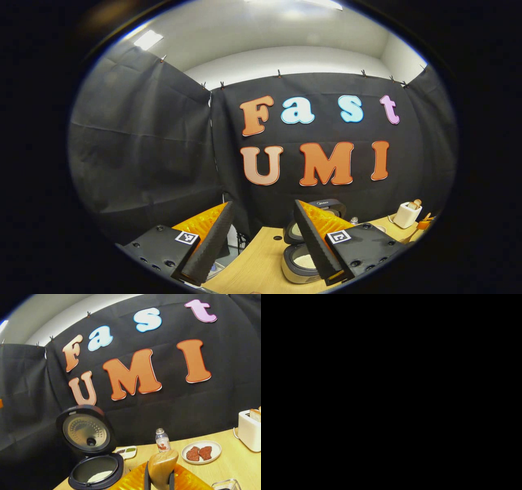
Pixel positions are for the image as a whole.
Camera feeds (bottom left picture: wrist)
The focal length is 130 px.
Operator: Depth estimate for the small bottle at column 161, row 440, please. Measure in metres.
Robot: around 0.518 m
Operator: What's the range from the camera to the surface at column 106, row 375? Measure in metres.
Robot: around 0.869 m
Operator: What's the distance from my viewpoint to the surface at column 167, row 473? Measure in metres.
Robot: around 0.093 m
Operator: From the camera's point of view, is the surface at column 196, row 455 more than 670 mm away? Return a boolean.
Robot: false
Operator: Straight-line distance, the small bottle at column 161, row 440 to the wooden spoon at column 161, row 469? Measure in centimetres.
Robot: around 46.9 cm
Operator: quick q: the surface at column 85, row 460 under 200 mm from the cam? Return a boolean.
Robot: false
